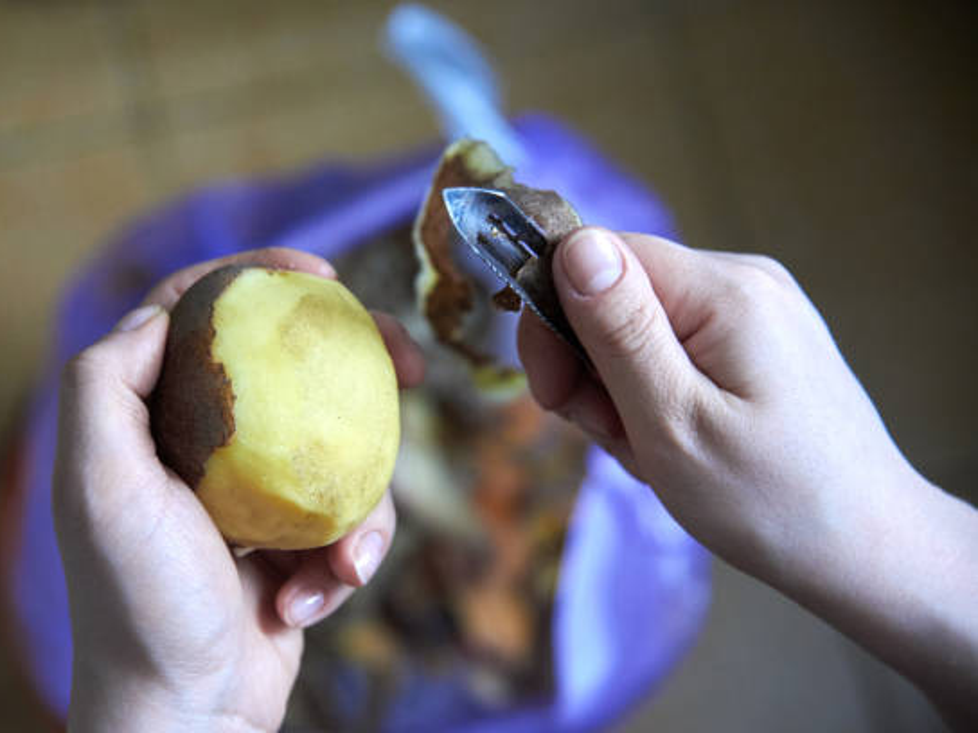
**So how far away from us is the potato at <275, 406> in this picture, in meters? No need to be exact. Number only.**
0.35

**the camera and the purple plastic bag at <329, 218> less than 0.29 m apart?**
no

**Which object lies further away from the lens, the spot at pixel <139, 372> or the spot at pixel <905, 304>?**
spot at pixel <905, 304>

